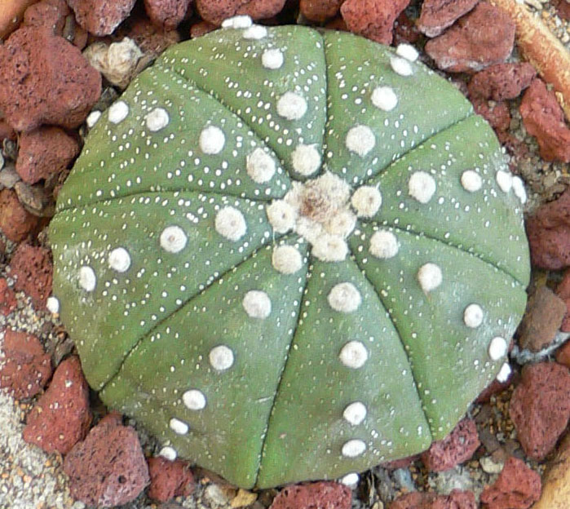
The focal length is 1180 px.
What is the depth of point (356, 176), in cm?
18.0
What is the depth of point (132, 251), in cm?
18.4
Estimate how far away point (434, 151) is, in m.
0.19
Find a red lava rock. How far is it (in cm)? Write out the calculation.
Location: (60, 410)
Opposite edges: (46, 451), (78, 358)
Size in pixels = √((78 - 46)² + (451 - 358)²) = 98 px
Physical size ≈ 1.7 cm
Distance from the camera = focal length · physical size / size in pixels = 1180 · 1.7 / 98 = 20.5 cm
